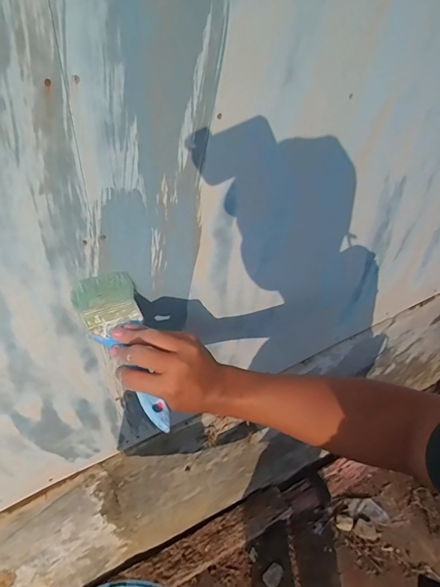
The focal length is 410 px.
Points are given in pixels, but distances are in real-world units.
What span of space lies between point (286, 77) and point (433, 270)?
2.484 feet

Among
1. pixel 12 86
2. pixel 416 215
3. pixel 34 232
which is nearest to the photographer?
pixel 12 86

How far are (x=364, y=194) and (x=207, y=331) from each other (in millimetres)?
340

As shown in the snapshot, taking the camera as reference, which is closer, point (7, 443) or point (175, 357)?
point (175, 357)

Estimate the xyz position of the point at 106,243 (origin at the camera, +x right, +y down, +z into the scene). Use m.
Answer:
(-0.127, -0.056, 0.459)

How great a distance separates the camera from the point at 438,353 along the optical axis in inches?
59.73

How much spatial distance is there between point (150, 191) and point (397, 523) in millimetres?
1461

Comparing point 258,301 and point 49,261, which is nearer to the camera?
point 49,261

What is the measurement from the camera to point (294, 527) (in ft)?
4.505

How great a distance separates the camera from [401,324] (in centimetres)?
109.7

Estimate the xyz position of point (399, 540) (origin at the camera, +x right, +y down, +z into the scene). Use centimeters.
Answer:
(59.4, 81.8, 136.0)

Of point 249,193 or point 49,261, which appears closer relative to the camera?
point 49,261

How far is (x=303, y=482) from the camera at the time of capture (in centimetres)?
138.3

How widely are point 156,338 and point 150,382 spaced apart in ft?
0.154

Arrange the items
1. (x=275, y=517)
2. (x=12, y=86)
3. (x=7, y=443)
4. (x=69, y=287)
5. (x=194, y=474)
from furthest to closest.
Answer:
(x=275, y=517) → (x=194, y=474) → (x=7, y=443) → (x=69, y=287) → (x=12, y=86)

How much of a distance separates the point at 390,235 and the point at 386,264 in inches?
3.88

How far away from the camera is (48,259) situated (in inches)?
17.05

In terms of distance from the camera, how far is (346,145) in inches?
22.58

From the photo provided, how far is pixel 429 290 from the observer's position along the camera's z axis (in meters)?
1.100

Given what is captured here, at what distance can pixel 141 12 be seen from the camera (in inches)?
13.29

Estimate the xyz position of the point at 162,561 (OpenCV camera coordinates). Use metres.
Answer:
(-0.164, 0.760, 1.167)

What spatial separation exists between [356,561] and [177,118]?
145.7 cm

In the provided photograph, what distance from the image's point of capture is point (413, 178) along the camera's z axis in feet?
2.329
